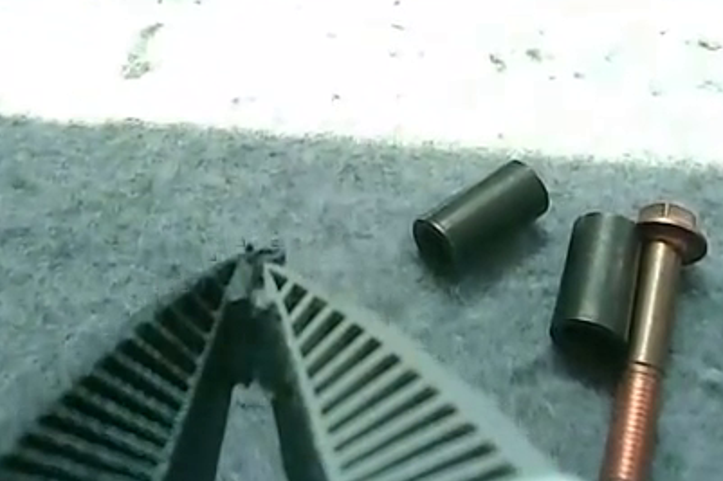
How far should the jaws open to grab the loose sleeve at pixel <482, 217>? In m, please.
Best guess: 0.016 metres.
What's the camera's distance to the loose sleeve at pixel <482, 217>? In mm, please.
Approximately 213 millimetres.
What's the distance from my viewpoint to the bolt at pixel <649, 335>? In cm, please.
About 19.7 centimetres.
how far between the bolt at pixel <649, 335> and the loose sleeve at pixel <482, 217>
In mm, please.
They're about 48 millimetres apart.
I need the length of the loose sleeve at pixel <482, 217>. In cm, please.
Best guess, 3.7 centimetres.
